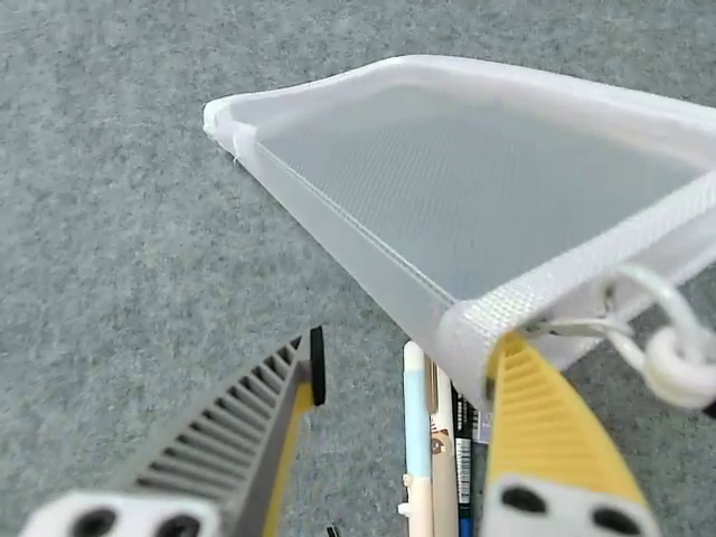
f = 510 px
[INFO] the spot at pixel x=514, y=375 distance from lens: 102 millimeters.
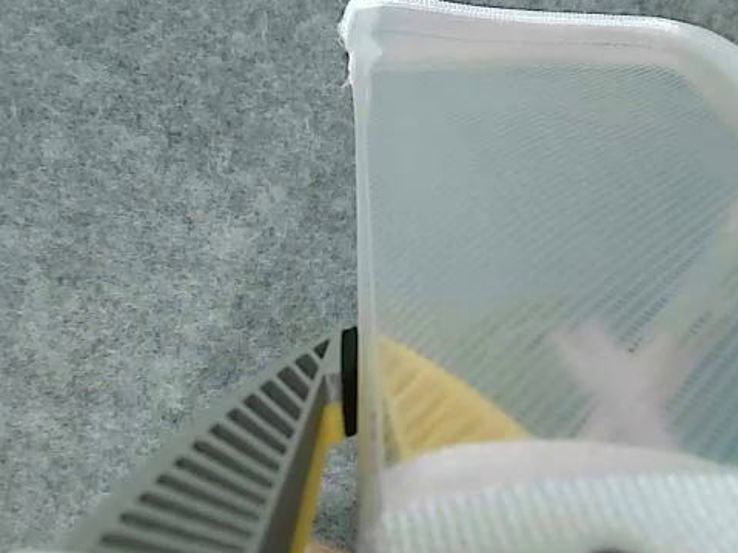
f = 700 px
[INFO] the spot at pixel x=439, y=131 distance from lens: 183 millimeters.
